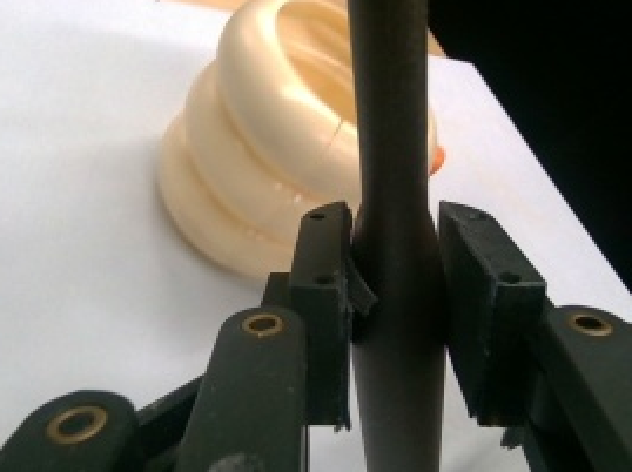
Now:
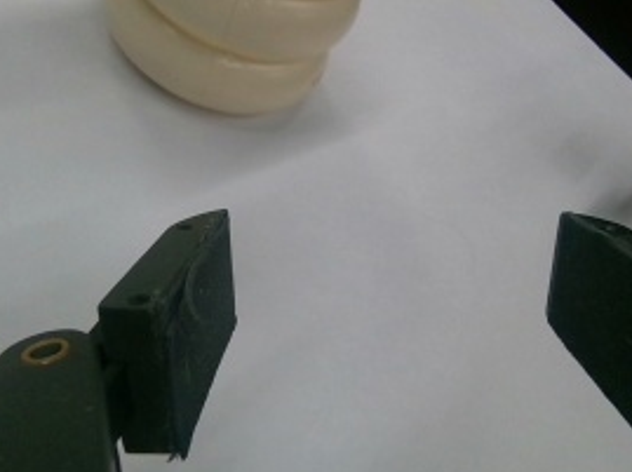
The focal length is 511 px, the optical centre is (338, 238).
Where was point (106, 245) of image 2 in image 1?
hidden
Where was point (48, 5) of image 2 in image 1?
[110, 146]
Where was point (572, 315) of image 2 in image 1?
on the gripper
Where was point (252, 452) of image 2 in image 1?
out of view
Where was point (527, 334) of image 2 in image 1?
out of view
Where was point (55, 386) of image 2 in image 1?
on the gripper
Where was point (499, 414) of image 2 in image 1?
out of view
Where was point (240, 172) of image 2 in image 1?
hidden
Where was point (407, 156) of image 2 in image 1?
hidden
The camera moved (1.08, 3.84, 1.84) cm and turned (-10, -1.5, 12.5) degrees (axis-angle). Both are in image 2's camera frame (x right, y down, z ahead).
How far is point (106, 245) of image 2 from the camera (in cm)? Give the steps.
Same point in image 1: hidden, so can't triangulate
Depth ~ 17.4 cm
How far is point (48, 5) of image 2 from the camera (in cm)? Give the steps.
Same point in image 1: (110, 146)
Lens distortion: small
Without the rotation = (110, 146) rotated by (10, 1.5, -12.5) degrees = (93, 105)
Disparity in y = 105 - 5 = 100 px
Pixels from centre = 105 - 238 = -133 px
Depth = (focal length * move down - pixels from centre * move ahead) / disparity = (511 * 3.84 - (-133) * 1.84) / 100 = (1962.24 - (-244.72)) / 100 = 2206.96 / 100 = 22.1 cm
